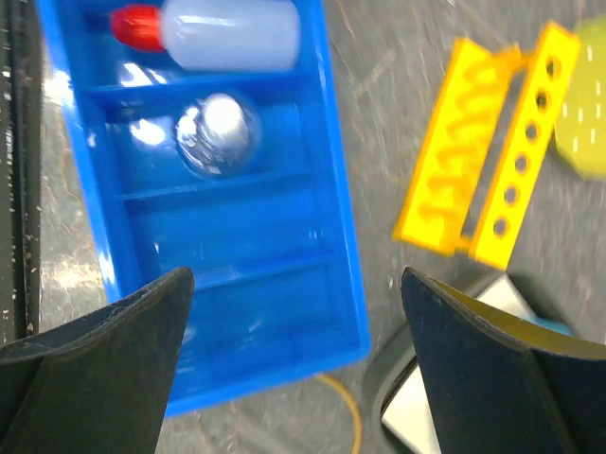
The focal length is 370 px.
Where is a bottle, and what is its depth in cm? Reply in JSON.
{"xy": [215, 35], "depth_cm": 29.7}
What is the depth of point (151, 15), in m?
0.29
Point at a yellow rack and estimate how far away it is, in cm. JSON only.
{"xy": [472, 96], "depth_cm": 41.2}
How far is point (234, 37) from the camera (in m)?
0.30
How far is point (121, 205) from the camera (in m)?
0.32
